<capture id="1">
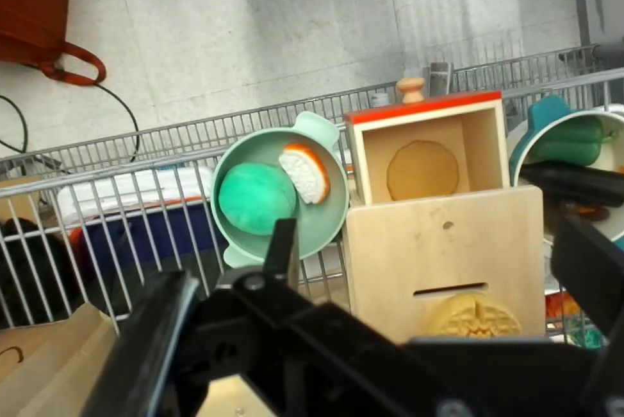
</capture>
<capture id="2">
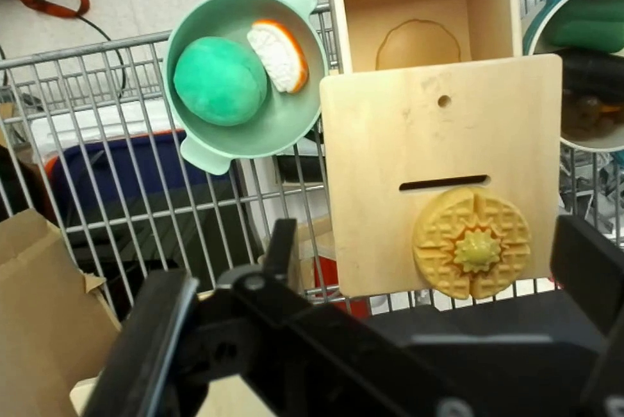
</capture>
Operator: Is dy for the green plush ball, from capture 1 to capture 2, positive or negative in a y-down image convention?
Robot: Negative
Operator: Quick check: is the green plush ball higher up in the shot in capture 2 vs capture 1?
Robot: Yes
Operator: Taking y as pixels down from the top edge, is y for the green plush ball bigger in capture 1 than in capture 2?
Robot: Yes
